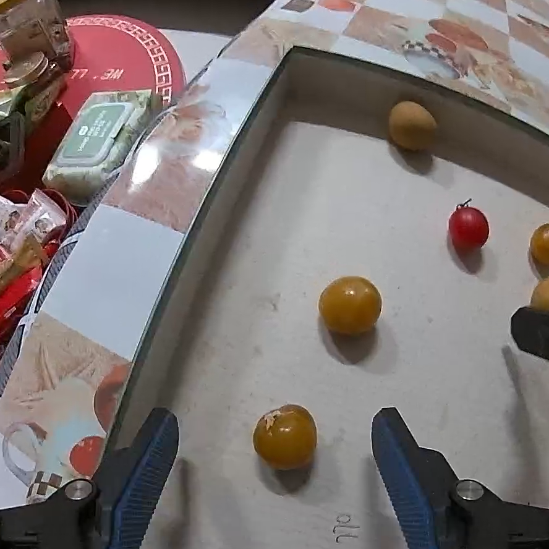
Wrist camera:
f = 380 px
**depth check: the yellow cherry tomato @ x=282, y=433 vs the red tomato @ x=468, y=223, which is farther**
The red tomato.

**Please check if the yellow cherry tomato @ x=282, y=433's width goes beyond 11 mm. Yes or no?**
Yes.

